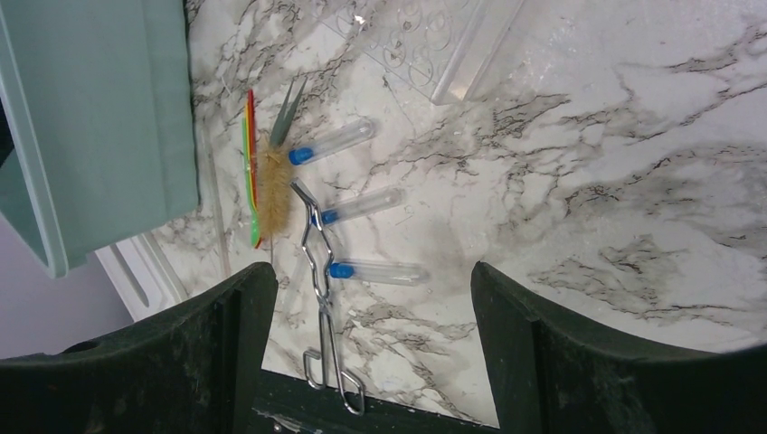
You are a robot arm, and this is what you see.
[INFO] tool tip to the teal bin at pixel column 99, row 171 along axis: 17 centimetres
[INFO] L/R of the teal bin at pixel column 99, row 171 w.r.t. gripper: left
